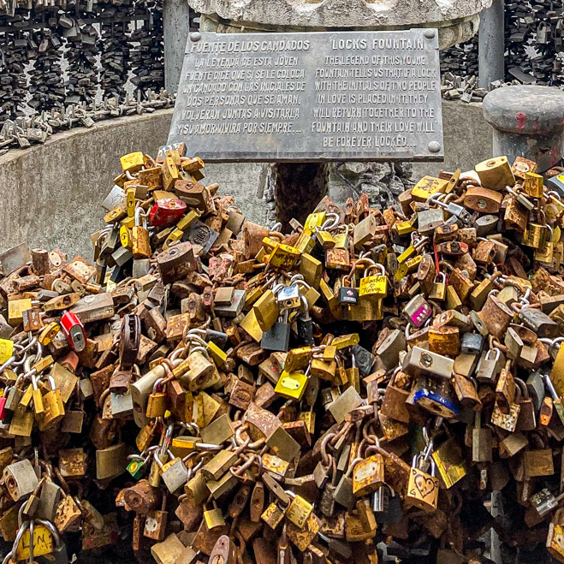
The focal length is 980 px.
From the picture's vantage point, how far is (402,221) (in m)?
2.70

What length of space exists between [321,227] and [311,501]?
87 cm

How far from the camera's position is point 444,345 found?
2.25m

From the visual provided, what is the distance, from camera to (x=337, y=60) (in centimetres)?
531

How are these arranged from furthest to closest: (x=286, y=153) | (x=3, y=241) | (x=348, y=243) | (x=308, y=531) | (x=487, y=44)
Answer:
1. (x=487, y=44)
2. (x=3, y=241)
3. (x=286, y=153)
4. (x=348, y=243)
5. (x=308, y=531)

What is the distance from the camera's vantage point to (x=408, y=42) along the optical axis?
5.42m

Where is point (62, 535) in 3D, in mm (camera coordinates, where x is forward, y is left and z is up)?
(2404, 537, -620)

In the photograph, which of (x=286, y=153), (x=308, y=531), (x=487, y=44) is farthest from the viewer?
(x=487, y=44)

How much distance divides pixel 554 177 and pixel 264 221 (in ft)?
16.3

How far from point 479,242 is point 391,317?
0.99 ft

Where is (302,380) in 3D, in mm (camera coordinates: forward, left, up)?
(2370, -50, -238)

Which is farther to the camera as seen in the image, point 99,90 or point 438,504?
point 99,90

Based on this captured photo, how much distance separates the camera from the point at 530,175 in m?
2.61

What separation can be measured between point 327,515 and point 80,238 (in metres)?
5.19

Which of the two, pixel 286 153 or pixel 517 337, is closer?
pixel 517 337

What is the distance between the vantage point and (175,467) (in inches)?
86.4

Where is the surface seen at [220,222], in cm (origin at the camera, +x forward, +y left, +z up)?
(314, 19, 19)

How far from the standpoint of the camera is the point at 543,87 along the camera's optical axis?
372cm

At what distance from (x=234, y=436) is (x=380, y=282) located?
57 cm

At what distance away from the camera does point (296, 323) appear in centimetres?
252

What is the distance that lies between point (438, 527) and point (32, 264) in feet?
4.82

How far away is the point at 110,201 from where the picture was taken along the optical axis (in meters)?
3.27

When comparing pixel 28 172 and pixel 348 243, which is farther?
pixel 28 172
